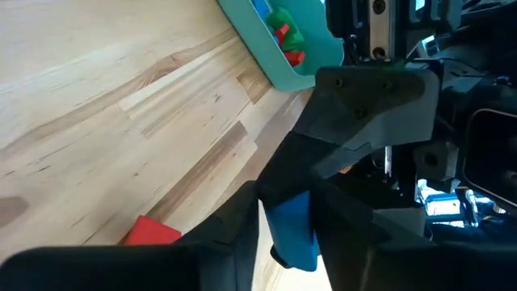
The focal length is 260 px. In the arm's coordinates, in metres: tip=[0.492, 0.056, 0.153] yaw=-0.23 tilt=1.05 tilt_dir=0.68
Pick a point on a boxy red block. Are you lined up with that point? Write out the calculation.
Boxy red block: pixel (151, 233)
Spot straight below the gripper: (141, 218)
Error right in the image ≈ 0.008 m
Error up in the image ≈ -0.009 m
Image right, in the arm's axes = (cos(yaw), sin(yaw)) = (cos(-0.23), sin(-0.23)) = (0.974, -0.228)
Image up, in the arm's axes = (-sin(yaw), cos(yaw)) = (0.228, 0.974)
Move = error right · image right + error up · image up = 0.008 · (0.974, -0.228) + (-0.009) · (0.228, 0.974) = (0.006, -0.011) m
Goal = tip + move = (0.492, 0.056) + (0.006, -0.011) = (0.498, 0.045) m
Distance to move = √(0.006² + (-0.011)²) = 0.013 m
Lined up (within 0.02 m)? 0.013 < 0.02, so yes
